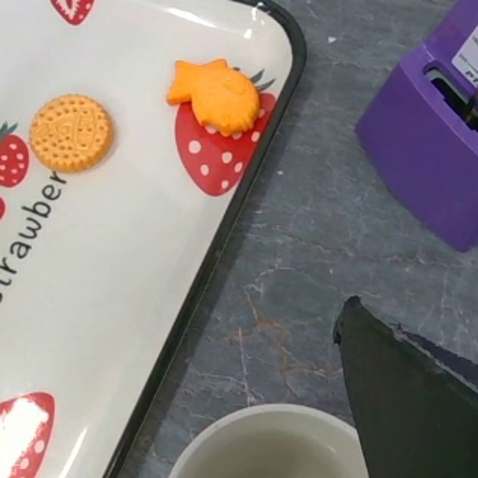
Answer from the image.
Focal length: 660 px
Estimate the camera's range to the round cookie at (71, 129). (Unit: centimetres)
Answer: 37.5
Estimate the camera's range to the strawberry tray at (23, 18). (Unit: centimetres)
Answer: 41.9
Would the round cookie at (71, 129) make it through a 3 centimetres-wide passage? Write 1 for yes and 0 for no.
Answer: 0
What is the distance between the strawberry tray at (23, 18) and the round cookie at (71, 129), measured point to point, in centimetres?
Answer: 9.8
